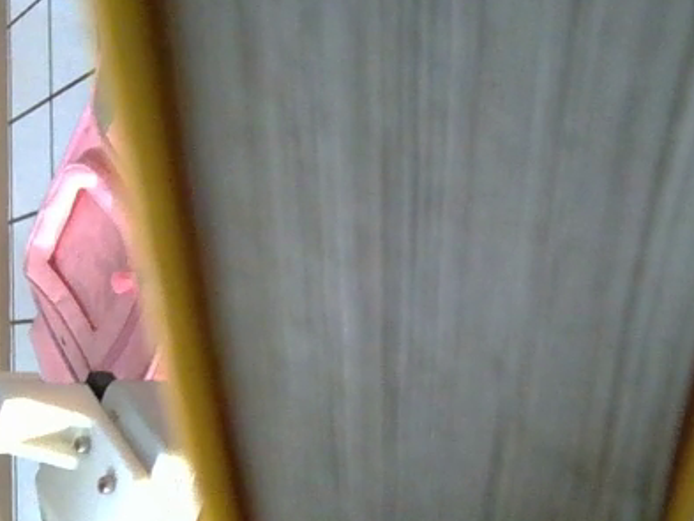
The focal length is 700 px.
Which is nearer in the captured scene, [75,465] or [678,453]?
[678,453]

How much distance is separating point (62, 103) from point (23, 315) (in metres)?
0.21

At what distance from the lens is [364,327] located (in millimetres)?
49

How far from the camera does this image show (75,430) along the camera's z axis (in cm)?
23.2

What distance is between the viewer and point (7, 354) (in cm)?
73.3

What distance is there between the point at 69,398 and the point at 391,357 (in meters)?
0.21

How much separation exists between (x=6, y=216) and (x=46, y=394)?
0.61 metres

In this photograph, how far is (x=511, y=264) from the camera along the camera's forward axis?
4.7 centimetres

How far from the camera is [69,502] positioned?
0.24 m

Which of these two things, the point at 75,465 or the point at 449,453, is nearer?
the point at 449,453

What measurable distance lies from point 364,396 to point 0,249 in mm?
796

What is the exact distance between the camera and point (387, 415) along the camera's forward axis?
0.05m

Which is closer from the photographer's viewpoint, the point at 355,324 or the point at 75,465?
the point at 355,324

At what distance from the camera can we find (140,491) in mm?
219

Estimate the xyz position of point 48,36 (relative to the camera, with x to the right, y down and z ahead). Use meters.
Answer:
(-0.271, -0.205, 0.674)

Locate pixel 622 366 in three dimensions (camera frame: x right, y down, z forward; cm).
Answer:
(2.0, 0.8, 4.9)

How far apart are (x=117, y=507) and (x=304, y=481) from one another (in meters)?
0.19

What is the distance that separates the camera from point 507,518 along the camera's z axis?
52 millimetres

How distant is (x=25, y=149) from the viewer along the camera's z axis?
2.317ft

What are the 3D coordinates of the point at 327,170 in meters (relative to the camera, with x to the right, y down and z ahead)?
(-0.001, -0.006, 0.046)
